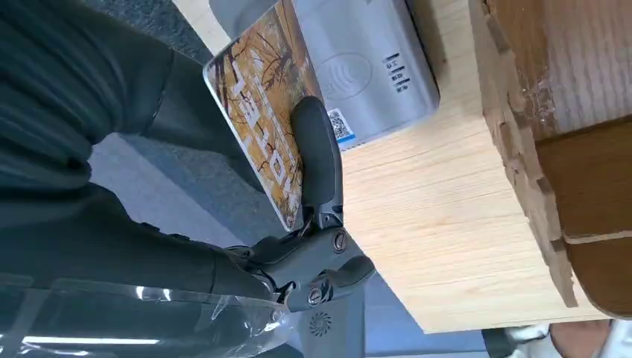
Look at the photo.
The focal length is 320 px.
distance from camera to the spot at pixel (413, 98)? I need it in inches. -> roughly 7.2 in
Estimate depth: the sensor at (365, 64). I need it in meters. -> roughly 0.170 m
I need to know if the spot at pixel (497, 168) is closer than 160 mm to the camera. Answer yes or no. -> no
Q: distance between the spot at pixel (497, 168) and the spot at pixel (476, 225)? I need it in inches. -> roughly 3.1 in
